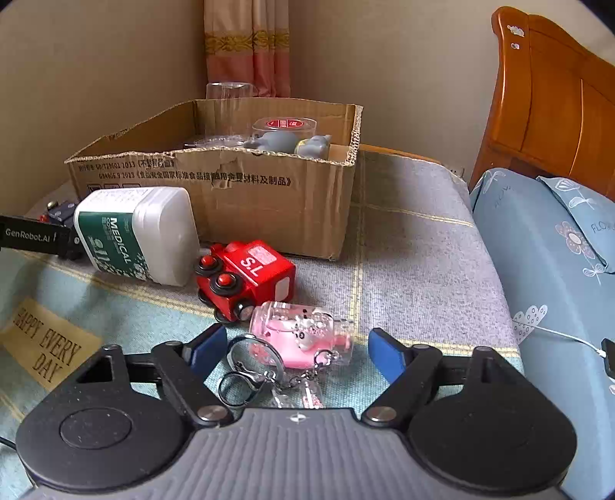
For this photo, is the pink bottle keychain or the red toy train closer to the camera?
pink bottle keychain
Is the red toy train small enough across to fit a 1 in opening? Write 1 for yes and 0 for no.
0
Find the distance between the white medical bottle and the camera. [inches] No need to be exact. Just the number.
6
